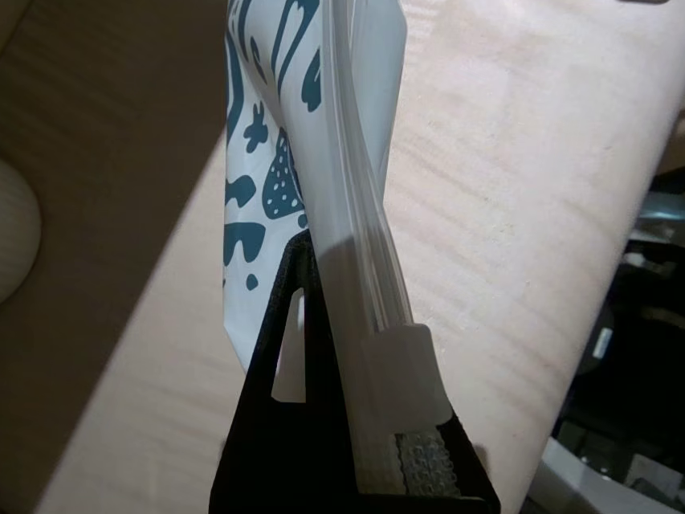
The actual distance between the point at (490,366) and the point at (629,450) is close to 24.5 inches.
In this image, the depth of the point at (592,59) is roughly 10.8 inches.
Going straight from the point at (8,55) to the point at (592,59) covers 12.5 inches.
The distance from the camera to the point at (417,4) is 11.1 inches.
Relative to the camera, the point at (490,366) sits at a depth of 9.7 inches.
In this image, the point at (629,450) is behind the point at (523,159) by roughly 18.7 inches.
